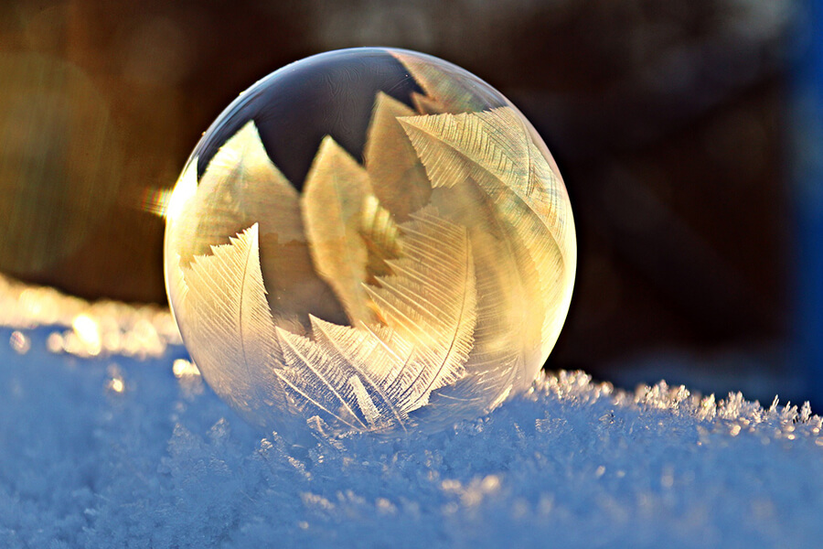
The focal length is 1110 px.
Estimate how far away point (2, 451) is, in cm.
15.2
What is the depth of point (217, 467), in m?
0.139
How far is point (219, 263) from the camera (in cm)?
13.5
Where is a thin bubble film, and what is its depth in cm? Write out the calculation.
Pixel: (368, 246)
Edge pixels: (168, 279), (569, 216)
Span in the image = √((569 − 168)² + (279 − 216)²) = 406 px
Real span ≈ 4.9 cm
Distance from the camera = focal length × real span / span in the image = 1110 × 4.9 / 406 = 13.4 cm
